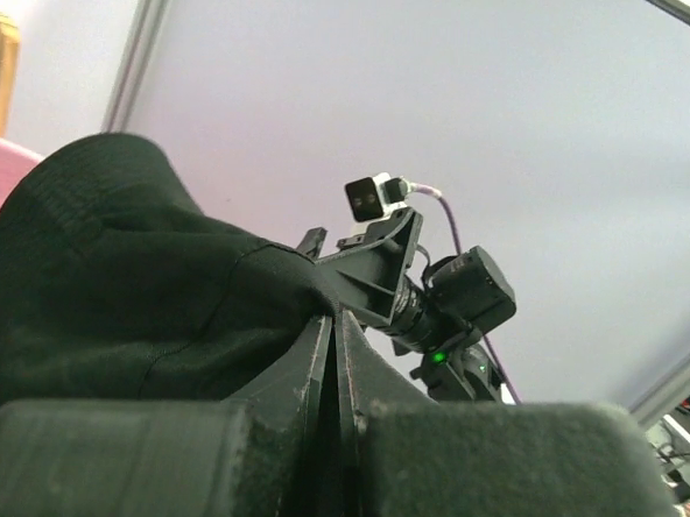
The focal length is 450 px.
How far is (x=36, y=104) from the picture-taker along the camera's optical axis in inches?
26.48

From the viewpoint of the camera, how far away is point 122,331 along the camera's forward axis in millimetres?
164

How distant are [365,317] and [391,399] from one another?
0.839ft

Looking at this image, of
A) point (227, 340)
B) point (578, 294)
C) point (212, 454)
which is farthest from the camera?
point (578, 294)

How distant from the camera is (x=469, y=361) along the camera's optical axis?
0.441 meters

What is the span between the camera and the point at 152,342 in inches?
6.38

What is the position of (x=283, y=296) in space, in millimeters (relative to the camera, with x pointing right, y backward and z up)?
(-20, -149, -12)

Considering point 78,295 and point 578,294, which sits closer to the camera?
point 78,295

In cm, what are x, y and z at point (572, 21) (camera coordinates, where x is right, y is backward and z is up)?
(31.3, -61.5, 32.6)

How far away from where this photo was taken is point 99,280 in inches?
6.50

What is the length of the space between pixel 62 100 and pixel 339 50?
44.9 cm

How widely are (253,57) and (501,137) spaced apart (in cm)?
41.9

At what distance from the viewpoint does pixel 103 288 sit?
0.165 m

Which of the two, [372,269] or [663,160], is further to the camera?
[663,160]

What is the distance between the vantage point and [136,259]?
0.539ft

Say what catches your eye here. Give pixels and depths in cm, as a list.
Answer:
- black fabric (106, 287): 16.5 cm

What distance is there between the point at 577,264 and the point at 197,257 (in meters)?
0.692

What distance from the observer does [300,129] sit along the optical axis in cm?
75.6
